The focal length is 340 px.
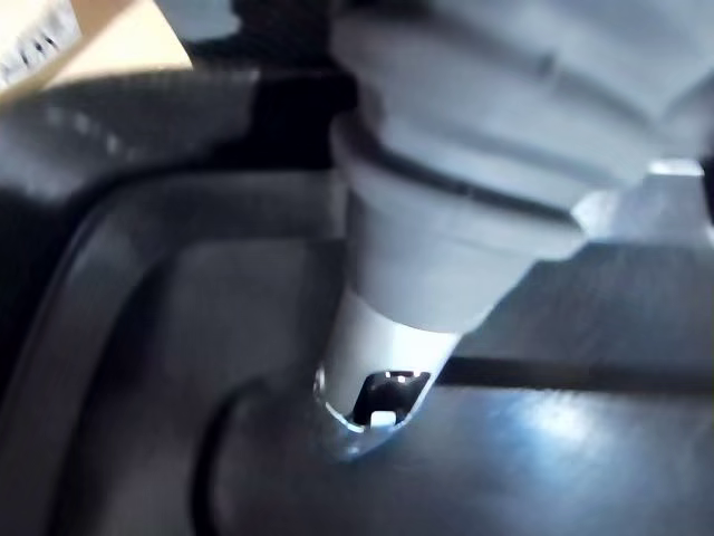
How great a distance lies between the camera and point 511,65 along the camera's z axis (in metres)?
0.10

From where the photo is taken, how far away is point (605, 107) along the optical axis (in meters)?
0.09

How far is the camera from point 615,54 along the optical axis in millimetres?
93

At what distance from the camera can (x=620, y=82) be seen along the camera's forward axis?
0.10 metres

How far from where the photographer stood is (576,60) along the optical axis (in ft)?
0.27

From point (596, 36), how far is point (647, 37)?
0.046 ft

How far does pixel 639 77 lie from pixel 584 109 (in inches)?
0.98

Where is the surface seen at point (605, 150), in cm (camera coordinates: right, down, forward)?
(7.5, -4.0, 10.6)

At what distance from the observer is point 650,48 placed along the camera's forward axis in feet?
0.30

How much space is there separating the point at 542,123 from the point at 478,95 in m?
0.02

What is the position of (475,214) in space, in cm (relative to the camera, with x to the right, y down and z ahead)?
(3.7, -2.1, 11.3)

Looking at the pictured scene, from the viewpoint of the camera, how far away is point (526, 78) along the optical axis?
0.306ft

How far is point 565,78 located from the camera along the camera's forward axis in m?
0.09

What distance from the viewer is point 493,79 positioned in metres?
0.10

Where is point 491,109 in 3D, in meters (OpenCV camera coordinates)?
(0.037, -0.050, 0.101)
